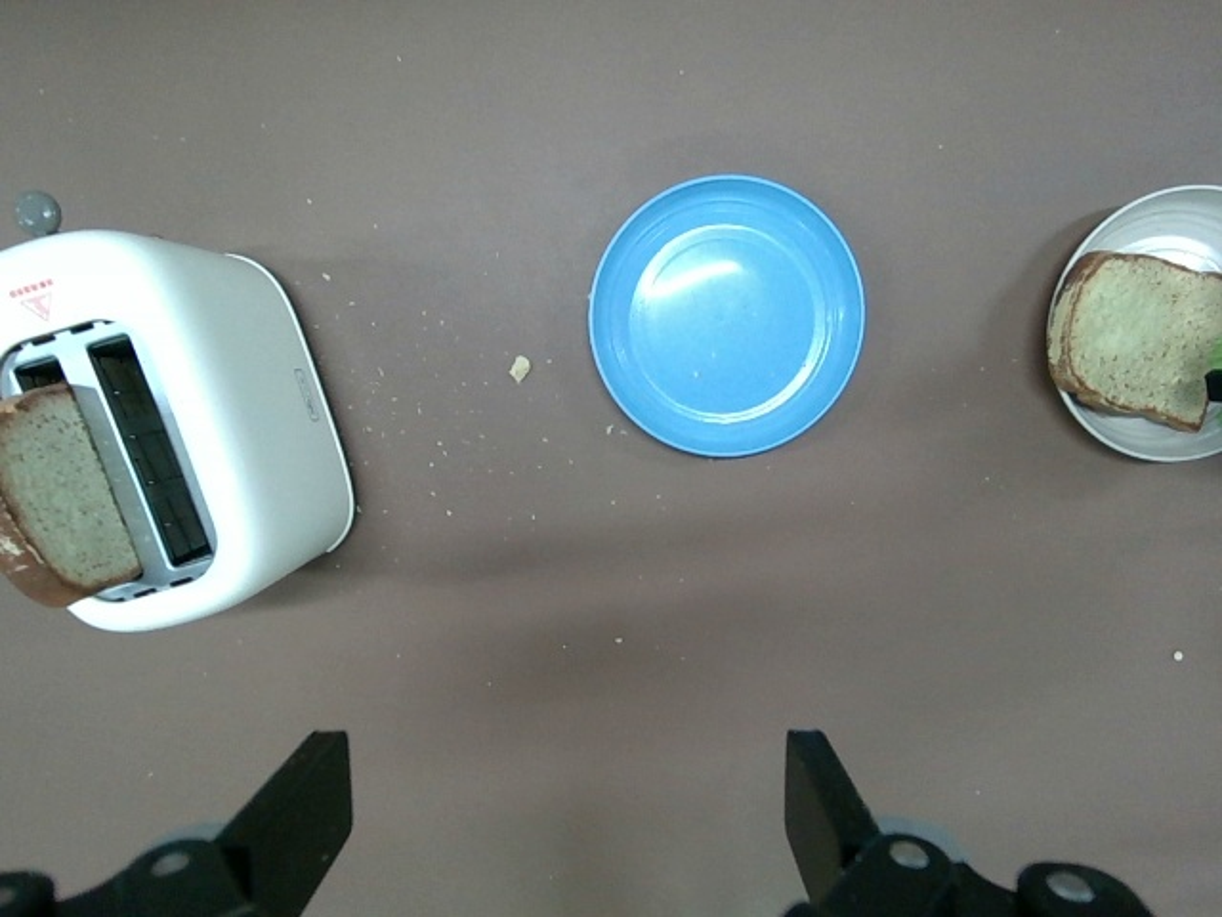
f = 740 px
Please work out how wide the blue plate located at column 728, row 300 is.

0.196 metres

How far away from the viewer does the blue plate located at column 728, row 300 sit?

0.541 metres

